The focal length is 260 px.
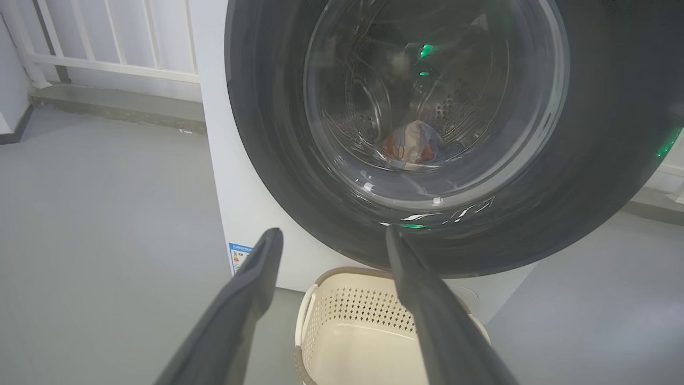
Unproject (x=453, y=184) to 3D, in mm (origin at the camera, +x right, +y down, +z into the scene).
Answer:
(174, -33, 412)

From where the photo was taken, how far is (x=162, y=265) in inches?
24.64

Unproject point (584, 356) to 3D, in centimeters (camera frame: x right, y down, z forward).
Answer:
(55.7, 35.0, 57.7)

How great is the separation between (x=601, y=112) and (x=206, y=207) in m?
0.92

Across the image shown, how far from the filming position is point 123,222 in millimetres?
719

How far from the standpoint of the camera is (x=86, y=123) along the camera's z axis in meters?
1.19

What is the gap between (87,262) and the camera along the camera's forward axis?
598mm

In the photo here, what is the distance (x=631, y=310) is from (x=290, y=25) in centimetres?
111.3

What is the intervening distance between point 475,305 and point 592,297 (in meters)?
0.49

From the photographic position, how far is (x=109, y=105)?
1158mm

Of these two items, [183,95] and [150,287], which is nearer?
[150,287]

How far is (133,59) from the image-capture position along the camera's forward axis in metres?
1.13

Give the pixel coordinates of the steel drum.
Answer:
(454, 106)

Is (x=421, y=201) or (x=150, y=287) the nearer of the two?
(x=421, y=201)

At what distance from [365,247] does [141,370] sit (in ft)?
1.47

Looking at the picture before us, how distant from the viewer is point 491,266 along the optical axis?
0.40 m

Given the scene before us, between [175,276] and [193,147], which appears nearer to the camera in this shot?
[175,276]

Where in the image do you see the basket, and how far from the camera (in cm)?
[364,316], 56.7 cm

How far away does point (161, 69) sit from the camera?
1.16 m

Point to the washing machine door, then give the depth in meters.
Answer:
(256, 134), 0.362 meters
